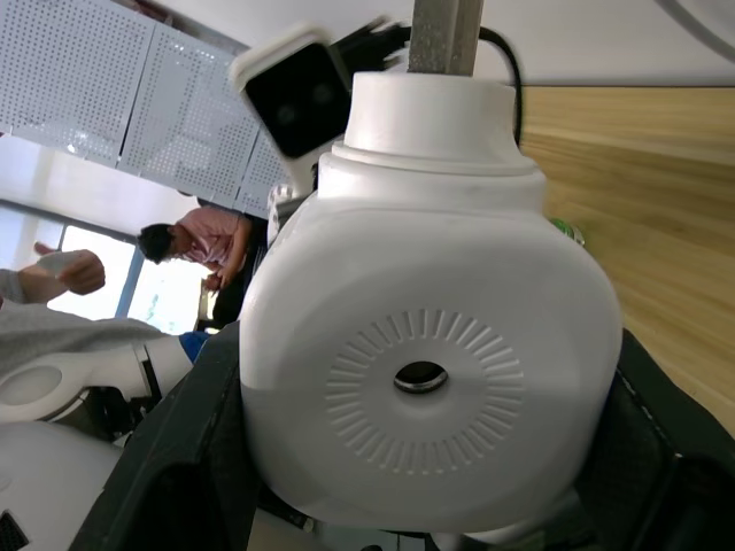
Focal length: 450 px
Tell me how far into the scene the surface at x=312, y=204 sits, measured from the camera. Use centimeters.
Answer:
About 7.3 centimetres.
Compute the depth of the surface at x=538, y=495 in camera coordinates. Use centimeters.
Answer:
About 7.4 centimetres.
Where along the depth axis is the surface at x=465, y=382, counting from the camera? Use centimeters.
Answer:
About 6.9 centimetres.
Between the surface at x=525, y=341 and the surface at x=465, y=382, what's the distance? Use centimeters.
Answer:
About 1.1 centimetres.
